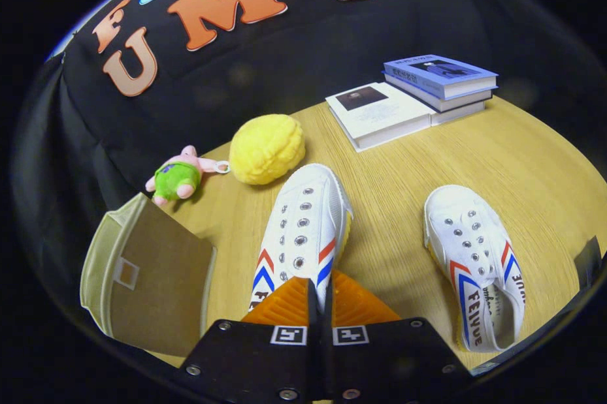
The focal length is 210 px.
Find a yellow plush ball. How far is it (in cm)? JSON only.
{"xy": [267, 142], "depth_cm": 33.9}
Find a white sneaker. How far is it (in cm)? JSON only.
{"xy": [305, 237], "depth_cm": 15.0}
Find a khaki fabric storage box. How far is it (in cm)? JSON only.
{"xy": [168, 290], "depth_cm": 19.0}
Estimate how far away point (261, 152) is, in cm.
33.7
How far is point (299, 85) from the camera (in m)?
0.627
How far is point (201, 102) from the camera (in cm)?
61.3
